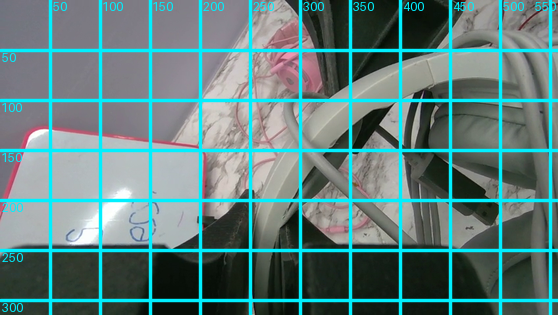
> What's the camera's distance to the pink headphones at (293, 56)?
492 mm.
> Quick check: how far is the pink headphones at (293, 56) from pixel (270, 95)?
142 mm.
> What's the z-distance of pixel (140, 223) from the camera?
490 mm.
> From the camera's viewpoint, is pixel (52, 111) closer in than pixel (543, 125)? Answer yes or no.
No.
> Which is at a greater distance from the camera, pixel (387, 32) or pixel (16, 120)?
Pixel (16, 120).
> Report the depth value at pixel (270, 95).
621 mm.
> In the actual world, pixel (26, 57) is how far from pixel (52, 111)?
92 mm.
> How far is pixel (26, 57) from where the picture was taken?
448 mm.
